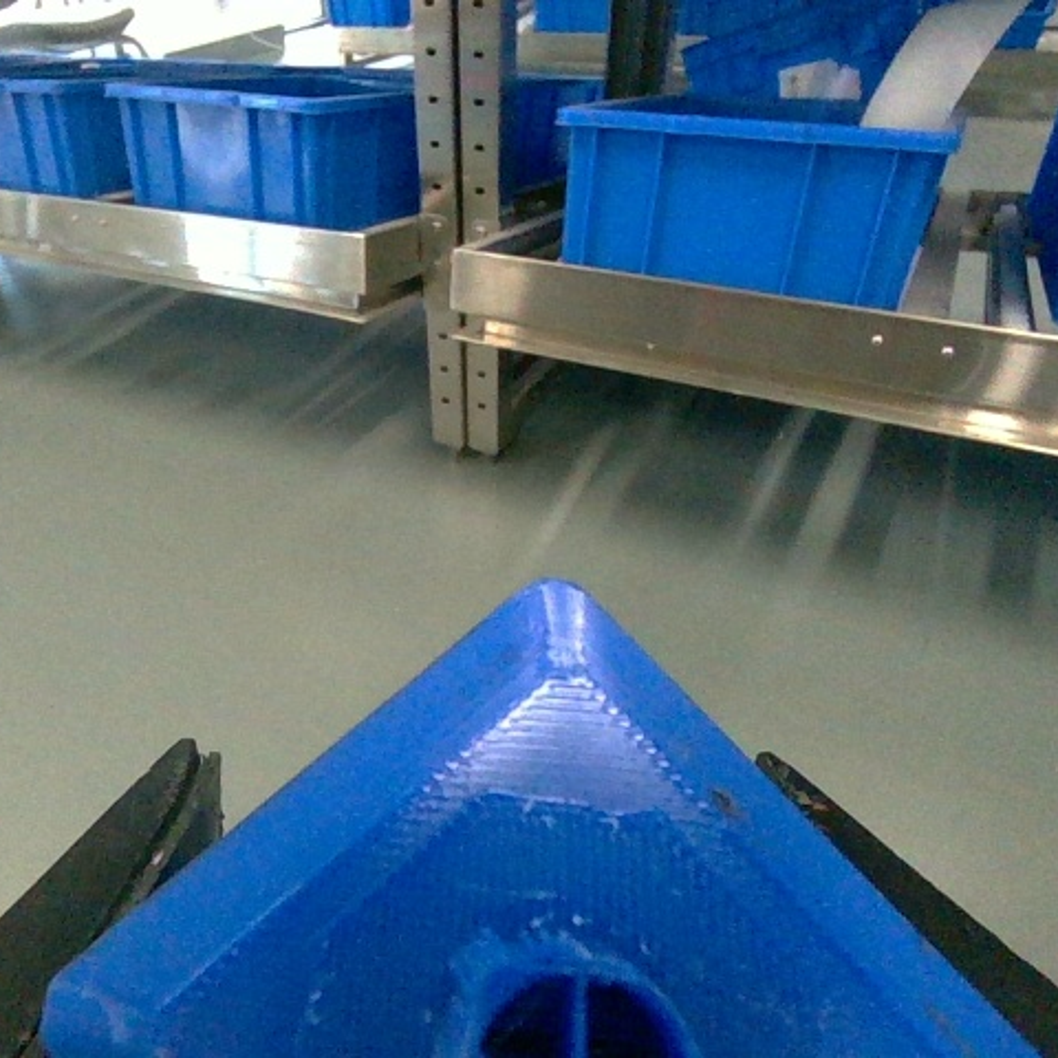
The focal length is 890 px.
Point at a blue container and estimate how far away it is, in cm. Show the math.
Pixel: (790, 199)
Edge pixels: (571, 166), (931, 215)
Apparent size = √((931 − 571)² + (215 − 166)²) = 363 px
Physical size ≈ 33.5 cm
Distance from the camera = focal length × physical size ÷ apparent size = 890 × 33.5 ÷ 363 = 82.1 cm
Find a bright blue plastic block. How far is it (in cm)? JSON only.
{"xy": [534, 860], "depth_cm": 6.3}
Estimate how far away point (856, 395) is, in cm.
85.6
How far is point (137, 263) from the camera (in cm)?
128.7
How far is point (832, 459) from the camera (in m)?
1.30
